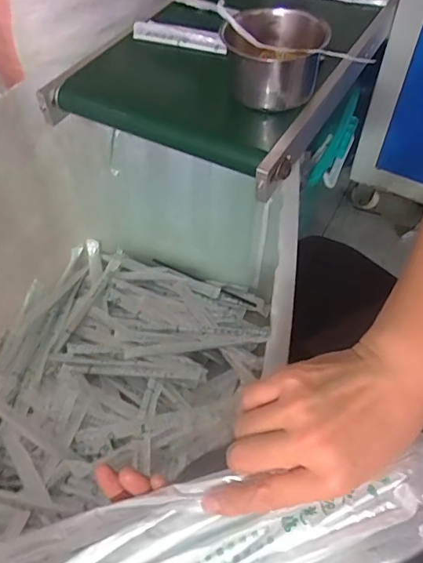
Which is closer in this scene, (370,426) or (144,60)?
(370,426)

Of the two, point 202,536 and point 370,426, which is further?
point 202,536

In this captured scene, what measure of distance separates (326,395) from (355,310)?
312mm

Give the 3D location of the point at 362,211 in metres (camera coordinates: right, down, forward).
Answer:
(0.363, -0.168, 1.138)

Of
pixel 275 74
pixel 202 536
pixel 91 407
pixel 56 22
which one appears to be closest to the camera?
pixel 202 536

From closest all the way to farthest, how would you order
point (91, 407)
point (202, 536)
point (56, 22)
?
point (202, 536), point (91, 407), point (56, 22)

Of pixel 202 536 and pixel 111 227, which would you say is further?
pixel 111 227

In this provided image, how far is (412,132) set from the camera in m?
0.943

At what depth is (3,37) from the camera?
1.018 metres

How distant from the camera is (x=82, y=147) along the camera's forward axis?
0.838 meters

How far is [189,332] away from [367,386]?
2.162 ft

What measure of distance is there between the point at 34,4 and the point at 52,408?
74.6 cm

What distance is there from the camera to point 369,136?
38.24 inches

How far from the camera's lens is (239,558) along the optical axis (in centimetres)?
27.9

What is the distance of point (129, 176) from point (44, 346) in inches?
13.54

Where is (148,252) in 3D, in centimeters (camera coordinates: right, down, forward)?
(-13.2, -6.0, 101.5)

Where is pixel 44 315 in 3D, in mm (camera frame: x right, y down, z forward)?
(-314, 64, 914)

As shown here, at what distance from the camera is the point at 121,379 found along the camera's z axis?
84.1cm

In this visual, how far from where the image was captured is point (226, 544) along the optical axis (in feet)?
0.925

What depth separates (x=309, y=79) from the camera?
1.898 ft

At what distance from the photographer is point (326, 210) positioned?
122.8cm

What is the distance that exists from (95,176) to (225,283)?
33.2cm

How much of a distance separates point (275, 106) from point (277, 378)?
43.4 centimetres
